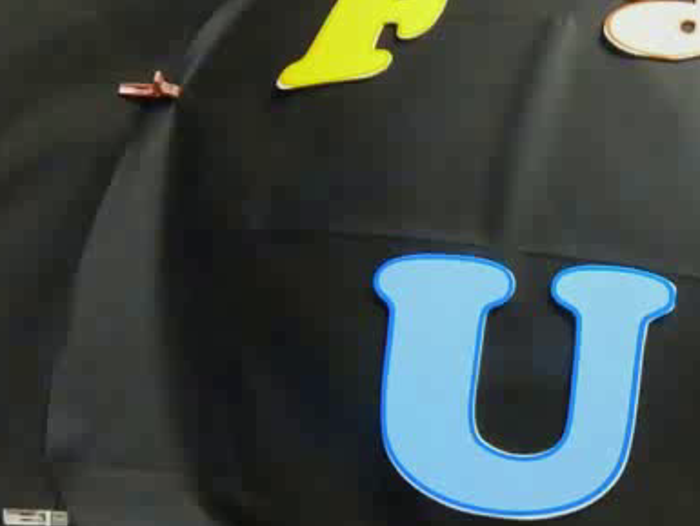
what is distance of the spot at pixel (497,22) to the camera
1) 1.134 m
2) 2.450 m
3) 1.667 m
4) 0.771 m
4)
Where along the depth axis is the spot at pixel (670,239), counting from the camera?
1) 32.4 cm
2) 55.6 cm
2)
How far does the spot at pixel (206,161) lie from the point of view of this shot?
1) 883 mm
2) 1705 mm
1)
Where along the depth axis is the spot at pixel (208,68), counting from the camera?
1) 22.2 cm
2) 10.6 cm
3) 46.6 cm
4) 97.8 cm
4)
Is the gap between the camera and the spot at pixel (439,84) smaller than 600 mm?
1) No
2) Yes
1)
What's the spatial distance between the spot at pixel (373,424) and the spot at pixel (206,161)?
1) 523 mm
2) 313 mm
1)
